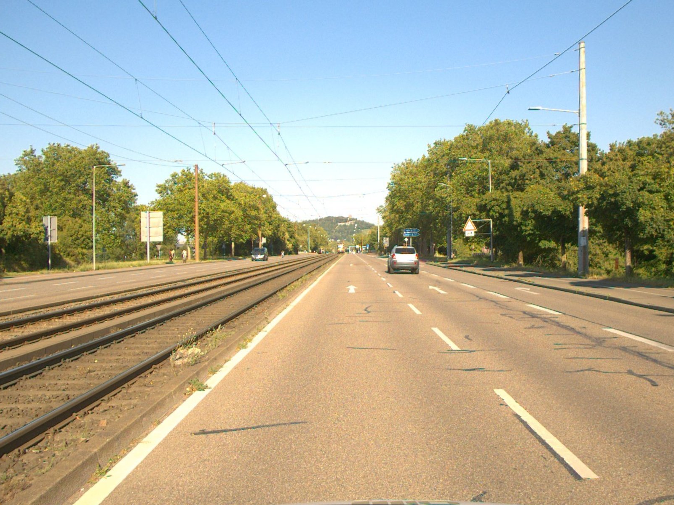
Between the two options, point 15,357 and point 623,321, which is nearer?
point 15,357

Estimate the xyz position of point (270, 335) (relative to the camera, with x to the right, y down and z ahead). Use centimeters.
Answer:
(-116, 140, 1209)

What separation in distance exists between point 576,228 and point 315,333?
27.2 meters

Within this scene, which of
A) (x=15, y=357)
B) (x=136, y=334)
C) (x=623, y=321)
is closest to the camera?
(x=15, y=357)

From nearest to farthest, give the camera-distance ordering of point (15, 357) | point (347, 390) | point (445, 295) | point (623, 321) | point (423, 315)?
point (347, 390) → point (15, 357) → point (623, 321) → point (423, 315) → point (445, 295)

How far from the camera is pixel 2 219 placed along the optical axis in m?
45.9

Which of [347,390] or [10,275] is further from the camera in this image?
[10,275]

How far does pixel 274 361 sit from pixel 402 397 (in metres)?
2.77

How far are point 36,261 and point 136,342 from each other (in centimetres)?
4270

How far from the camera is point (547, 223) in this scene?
1491 inches

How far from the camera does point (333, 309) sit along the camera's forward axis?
56.6 feet

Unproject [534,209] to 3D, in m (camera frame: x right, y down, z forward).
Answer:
(11.00, -2.27, 37.33)

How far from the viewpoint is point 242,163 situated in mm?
34470

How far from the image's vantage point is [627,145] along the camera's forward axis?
68886 millimetres

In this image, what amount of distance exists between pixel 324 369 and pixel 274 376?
735mm

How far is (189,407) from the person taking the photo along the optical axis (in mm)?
6626

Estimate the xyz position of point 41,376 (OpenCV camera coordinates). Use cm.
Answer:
(-397, 159, 935)

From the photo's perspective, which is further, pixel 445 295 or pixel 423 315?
pixel 445 295

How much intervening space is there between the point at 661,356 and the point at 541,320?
5045 millimetres

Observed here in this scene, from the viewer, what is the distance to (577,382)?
25.5 ft

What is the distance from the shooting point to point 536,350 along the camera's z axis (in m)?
10.3

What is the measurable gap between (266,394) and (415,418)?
5.71 feet

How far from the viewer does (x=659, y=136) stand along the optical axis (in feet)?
99.4
